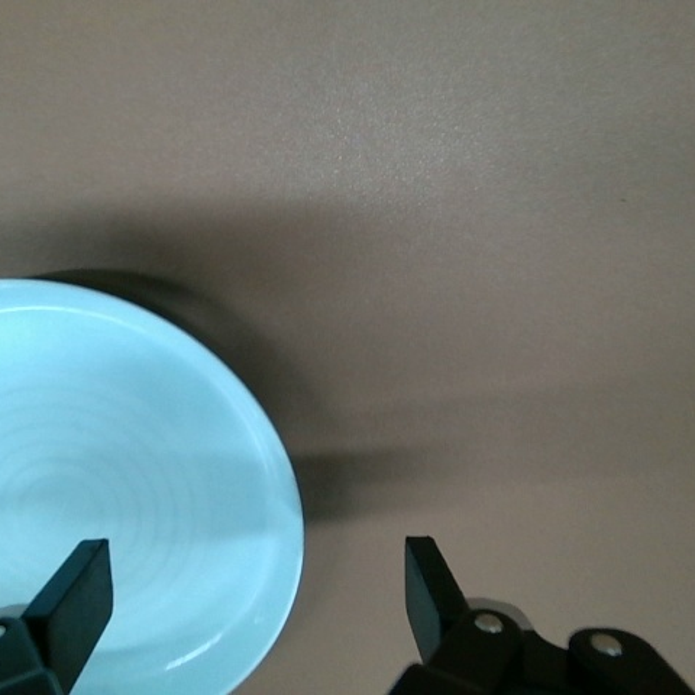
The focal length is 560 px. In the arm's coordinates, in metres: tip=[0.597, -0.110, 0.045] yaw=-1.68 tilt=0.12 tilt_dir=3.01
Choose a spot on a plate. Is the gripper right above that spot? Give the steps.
Plate: pixel (16, 420)
Where the gripper would land: (264, 480)
Error right in the picture ≈ -0.091 m
Error up in the picture ≈ 0.023 m
Picture right, in the arm's axes = (cos(yaw), sin(yaw)) = (cos(-1.68), sin(-1.68)) = (-0.109, -0.994)
Picture up, in the arm's axes = (-sin(yaw), cos(yaw)) = (0.994, -0.109)
Move = error right * picture right + error up * picture up = -0.091 * (-0.109, -0.994) + 0.023 * (0.994, -0.109) = (0.033, 0.088) m
Target = tip + move = (0.597, -0.110) + (0.033, 0.088) = (0.630, -0.022) m
Length of the move = sqrt(0.033^2 + 0.088^2) = 0.094 m
Lined up (within 0.02 m)? 0.094 >= 0.02, so no
